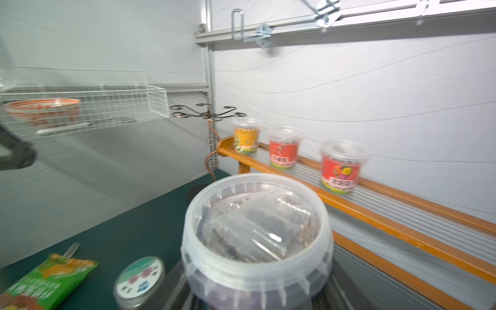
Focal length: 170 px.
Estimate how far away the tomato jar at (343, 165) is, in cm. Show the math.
Real size ≈ 7.9 cm
Endpoints: (343, 141), (344, 193)
Size in the image = sqrt((344 - 343)^2 + (193 - 141)^2) = 52 px
Depth = focal length * real size / size in the image = 170 * 7.9 / 52 = 25.8 cm
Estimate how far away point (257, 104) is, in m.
0.728
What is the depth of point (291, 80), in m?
0.603
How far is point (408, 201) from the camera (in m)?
0.282
